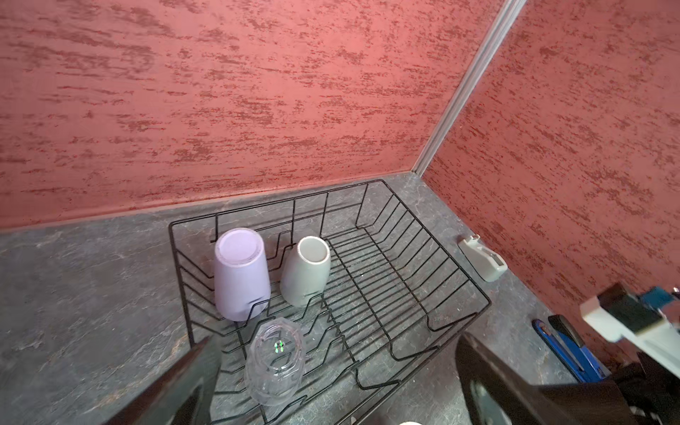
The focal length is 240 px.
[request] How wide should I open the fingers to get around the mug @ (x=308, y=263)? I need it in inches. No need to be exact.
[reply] 3 in
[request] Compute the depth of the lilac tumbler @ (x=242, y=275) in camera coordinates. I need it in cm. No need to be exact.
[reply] 31 cm
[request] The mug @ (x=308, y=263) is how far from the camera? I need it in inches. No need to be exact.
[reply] 14 in
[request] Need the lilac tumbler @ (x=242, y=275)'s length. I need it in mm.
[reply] 142 mm
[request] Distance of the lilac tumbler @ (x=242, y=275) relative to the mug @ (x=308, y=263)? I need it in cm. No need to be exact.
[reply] 9 cm
